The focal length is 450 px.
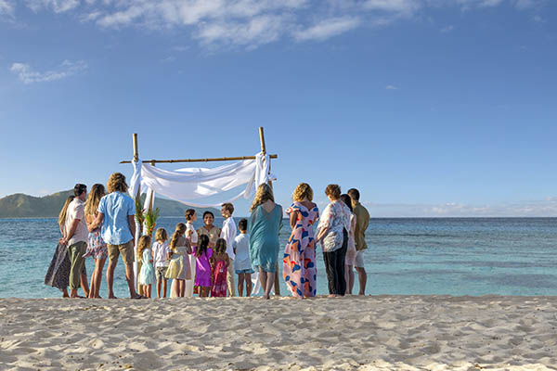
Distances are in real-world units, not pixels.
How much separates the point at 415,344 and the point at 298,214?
2382 mm

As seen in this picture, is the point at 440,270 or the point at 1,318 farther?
the point at 440,270

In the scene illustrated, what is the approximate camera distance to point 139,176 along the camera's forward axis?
8500 mm

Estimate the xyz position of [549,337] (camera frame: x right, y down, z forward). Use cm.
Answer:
(228, 128, 382)

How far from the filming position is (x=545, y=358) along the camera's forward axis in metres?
3.27

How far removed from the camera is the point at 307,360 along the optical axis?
3.28m

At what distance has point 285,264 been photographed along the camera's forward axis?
5930mm

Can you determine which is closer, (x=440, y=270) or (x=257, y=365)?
(x=257, y=365)

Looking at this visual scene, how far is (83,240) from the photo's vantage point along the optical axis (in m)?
6.13

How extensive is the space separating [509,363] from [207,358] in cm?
215

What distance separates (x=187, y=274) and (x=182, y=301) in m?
1.57

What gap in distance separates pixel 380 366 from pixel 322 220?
9.36 feet

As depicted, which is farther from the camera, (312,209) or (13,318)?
(312,209)

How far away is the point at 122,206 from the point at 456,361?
4218mm

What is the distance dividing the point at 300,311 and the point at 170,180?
473 cm

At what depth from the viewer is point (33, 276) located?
14344 millimetres

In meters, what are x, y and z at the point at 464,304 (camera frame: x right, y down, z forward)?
(2.17, 1.39, 5.28)

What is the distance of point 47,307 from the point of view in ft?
17.3

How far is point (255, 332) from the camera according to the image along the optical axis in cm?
401

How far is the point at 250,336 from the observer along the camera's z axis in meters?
3.90

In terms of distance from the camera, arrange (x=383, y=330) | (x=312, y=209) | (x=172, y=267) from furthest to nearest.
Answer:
1. (x=172, y=267)
2. (x=312, y=209)
3. (x=383, y=330)

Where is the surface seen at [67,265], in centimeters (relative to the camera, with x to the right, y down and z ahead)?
(-303, 115, 650)

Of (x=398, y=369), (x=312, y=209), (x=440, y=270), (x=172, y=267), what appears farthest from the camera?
(x=440, y=270)
